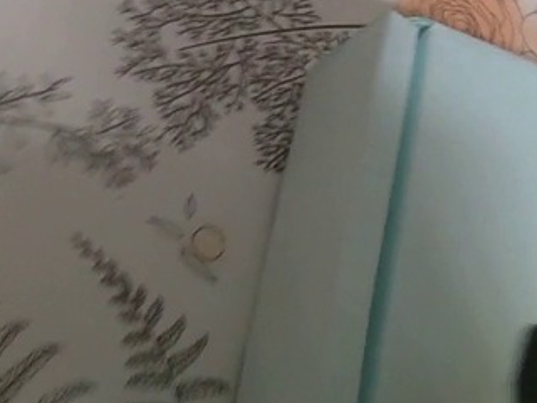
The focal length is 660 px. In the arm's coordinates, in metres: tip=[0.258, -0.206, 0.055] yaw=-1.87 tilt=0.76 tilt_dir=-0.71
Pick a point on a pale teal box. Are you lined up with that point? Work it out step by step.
Pale teal box: pixel (474, 193)
Where the gripper would land if it went straight down: (147, 334)
Error right in the picture: about 0.047 m
Error up in the picture: about 0.025 m
Picture right, in the arm's axes = (cos(yaw), sin(yaw)) = (cos(-1.87), sin(-1.87)) = (-0.295, -0.956)
Picture up, in the arm's axes = (-sin(yaw), cos(yaw)) = (0.956, -0.295)
Move = error right * picture right + error up * picture up = 0.047 * (-0.295, -0.956) + 0.025 * (0.956, -0.295) = (0.010, -0.052) m
New position = tip + move = (0.258, -0.206) + (0.010, -0.052) = (0.268, -0.258) m
Length of the move = sqrt(0.010^2 + (-0.052)^2) = 0.053 m
Lined up (within 0.02 m)? 0.053 >= 0.02, so no
